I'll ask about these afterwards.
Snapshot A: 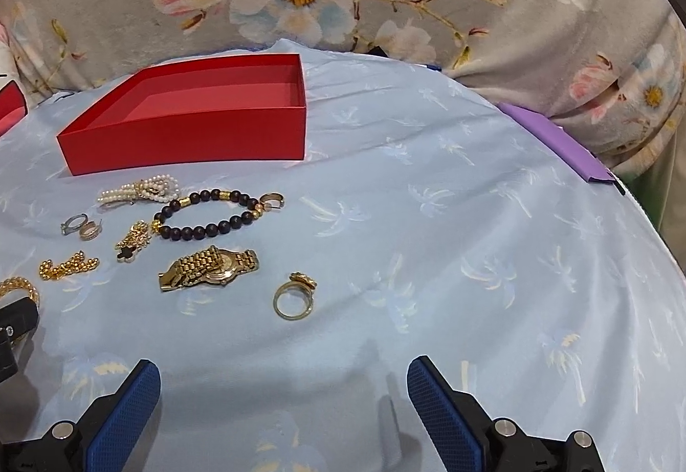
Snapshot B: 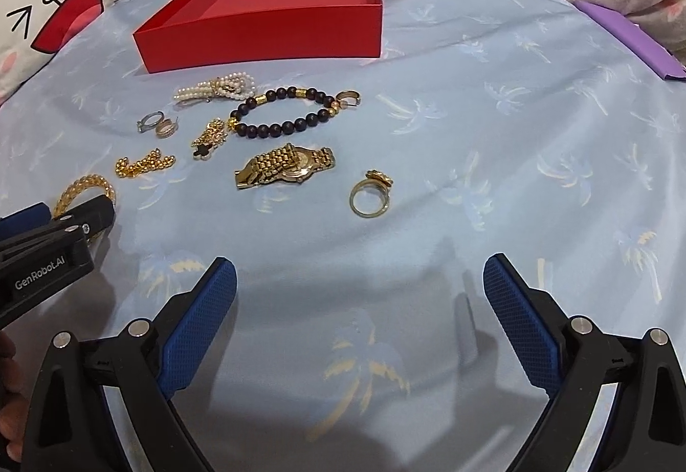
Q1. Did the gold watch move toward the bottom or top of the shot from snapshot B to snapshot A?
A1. Bottom

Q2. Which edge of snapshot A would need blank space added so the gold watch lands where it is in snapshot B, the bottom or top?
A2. Bottom

